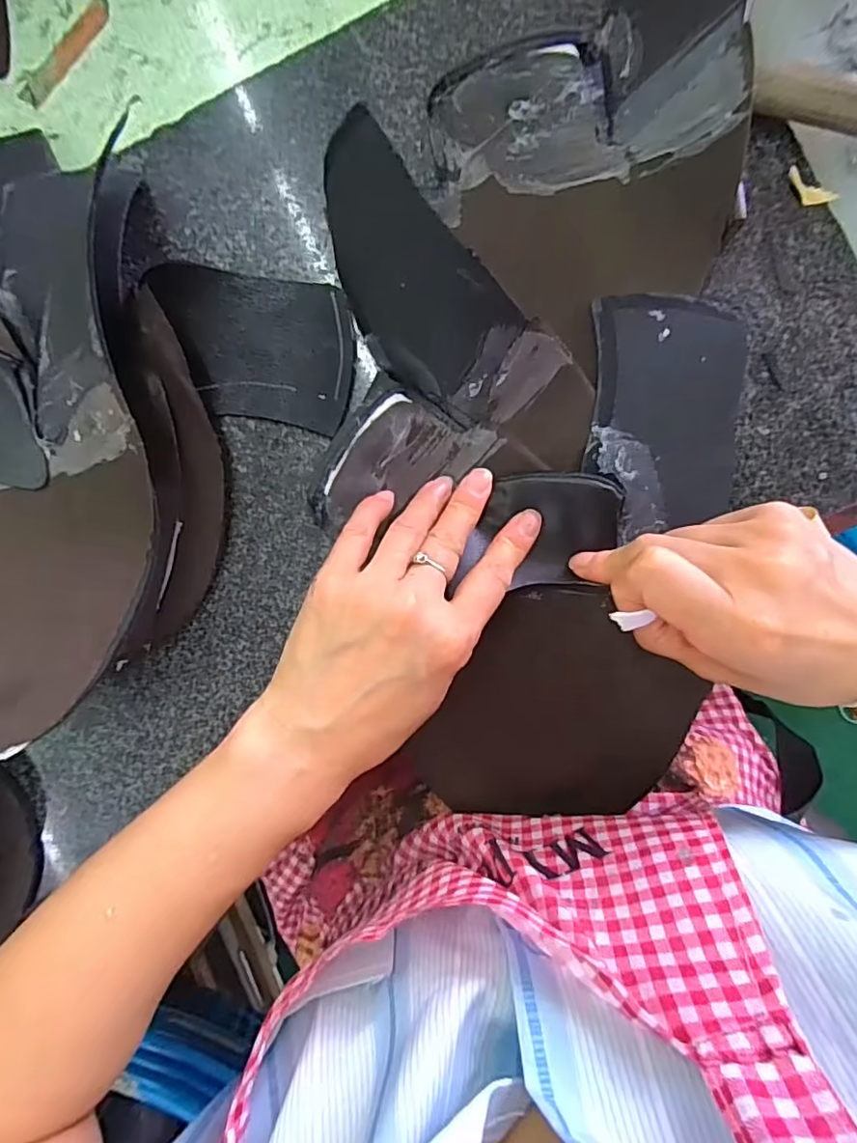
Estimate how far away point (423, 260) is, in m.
0.257
